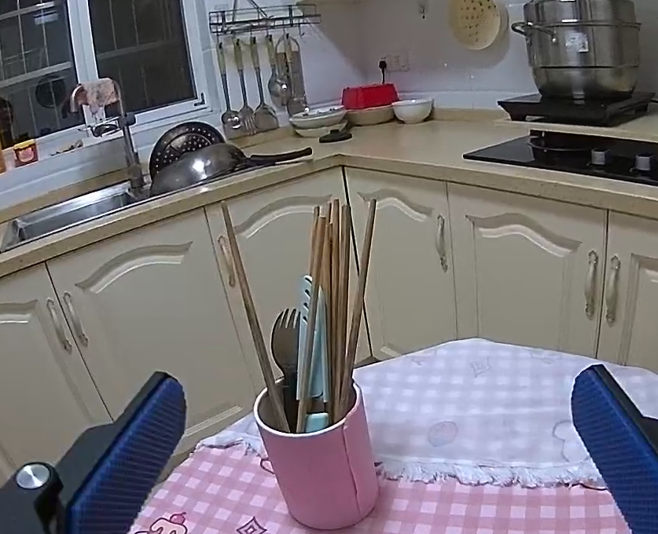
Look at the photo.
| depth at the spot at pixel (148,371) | 1.213 metres |
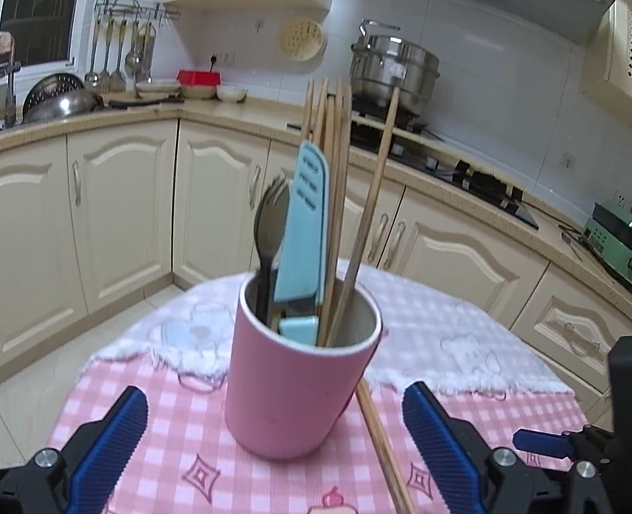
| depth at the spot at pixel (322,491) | 0.180 metres |
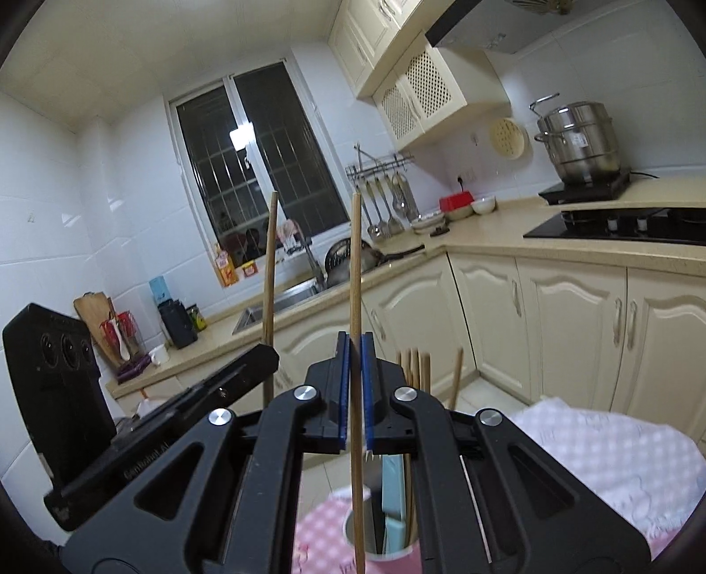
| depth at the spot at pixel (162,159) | 1.241 metres |
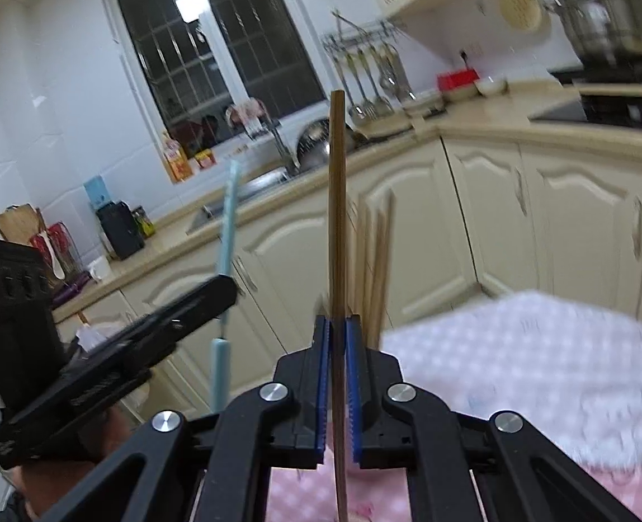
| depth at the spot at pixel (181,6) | 1.299 metres |
